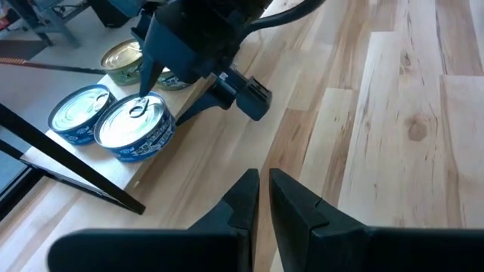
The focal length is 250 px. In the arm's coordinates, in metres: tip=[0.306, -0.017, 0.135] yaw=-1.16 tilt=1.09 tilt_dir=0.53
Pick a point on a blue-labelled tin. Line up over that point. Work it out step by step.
Blue-labelled tin: pixel (76, 113)
Where the gripper would land: (292, 265)
Offset right in the image ≈ -0.244 m
Offset up in the image ≈ 0.173 m
Image right, in the arm's axes = (cos(yaw), sin(yaw)) = (cos(-1.16), sin(-1.16)) = (0.399, -0.917)
Image up, in the arm's axes = (-sin(yaw), cos(yaw)) = (0.917, 0.399)
Move = offset right × image right + offset up × image up = -0.244 × (0.399, -0.917) + 0.173 × (0.917, 0.399) = (0.061, 0.293) m
Goal = tip + move = (0.306, -0.017) + (0.061, 0.293) = (0.367, 0.276) m
Distance to move = √(0.061² + 0.293²) = 0.299 m
Already lined up (within 0.02 m)? 0.299 ≥ 0.02, so no
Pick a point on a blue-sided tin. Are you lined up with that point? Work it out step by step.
Blue-sided tin: pixel (134, 127)
Where the gripper would land: (292, 265)
Offset right in the image ≈ -0.147 m
Offset up in the image ≈ 0.130 m
Image right, in the arm's axes = (cos(yaw), sin(yaw)) = (cos(-1.16), sin(-1.16)) = (0.399, -0.917)
Image up, in the arm's axes = (-sin(yaw), cos(yaw)) = (0.917, 0.399)
Move = offset right × image right + offset up × image up = -0.147 × (0.399, -0.917) + 0.130 × (0.917, 0.399) = (0.061, 0.187) m
Goal = tip + move = (0.306, -0.017) + (0.061, 0.187) = (0.367, 0.170) m
Distance to move = √(0.061² + 0.187²) = 0.197 m
Lined up (within 0.02 m)? 0.197 ≥ 0.02, so no
